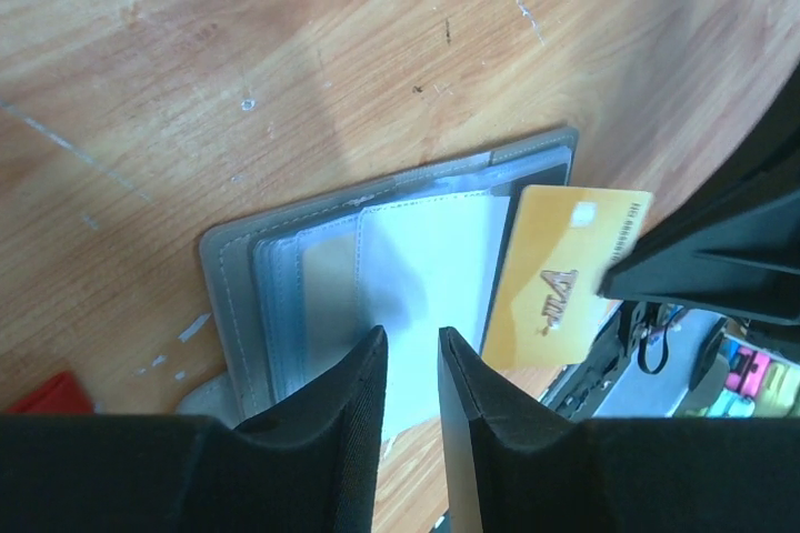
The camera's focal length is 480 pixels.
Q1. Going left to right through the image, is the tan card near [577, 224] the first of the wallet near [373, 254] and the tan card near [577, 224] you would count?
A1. no

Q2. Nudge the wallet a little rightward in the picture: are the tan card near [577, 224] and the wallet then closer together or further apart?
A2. closer together

